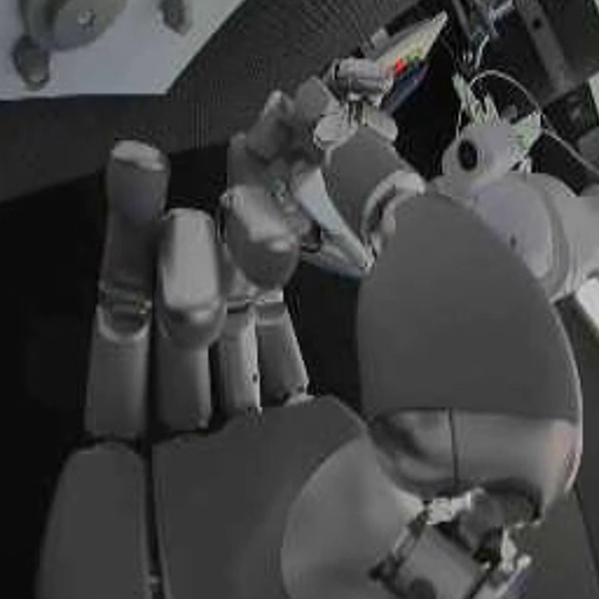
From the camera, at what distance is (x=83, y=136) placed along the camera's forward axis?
0.793 feet

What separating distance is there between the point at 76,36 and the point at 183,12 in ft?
0.244

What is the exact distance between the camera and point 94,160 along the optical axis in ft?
0.972

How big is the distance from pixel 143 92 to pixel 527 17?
1.232m

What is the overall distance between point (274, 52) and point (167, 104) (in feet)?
0.512

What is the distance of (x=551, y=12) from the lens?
68.9 cm

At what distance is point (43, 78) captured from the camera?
0.122 m

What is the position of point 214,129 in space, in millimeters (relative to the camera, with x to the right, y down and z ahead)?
(-147, -225, 486)

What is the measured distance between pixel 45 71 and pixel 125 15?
0.062 meters

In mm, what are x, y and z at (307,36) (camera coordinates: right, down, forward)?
(10, -289, 369)

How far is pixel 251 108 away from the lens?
1.671ft

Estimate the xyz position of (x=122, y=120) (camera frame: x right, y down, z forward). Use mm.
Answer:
(-184, -138, 270)

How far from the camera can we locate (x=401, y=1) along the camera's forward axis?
428 mm

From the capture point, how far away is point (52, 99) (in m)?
0.170

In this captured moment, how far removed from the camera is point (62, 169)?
260mm

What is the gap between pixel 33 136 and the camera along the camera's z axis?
0.611 feet
